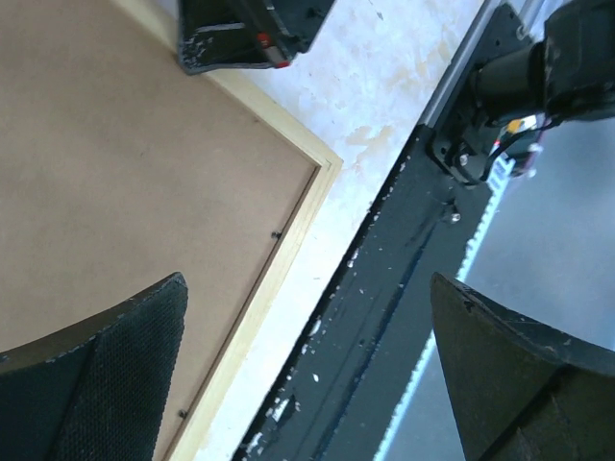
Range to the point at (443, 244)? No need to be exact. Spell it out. fifteen inches
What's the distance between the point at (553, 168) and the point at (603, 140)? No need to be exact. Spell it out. five inches
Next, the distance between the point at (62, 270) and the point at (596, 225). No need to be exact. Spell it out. twenty-four inches
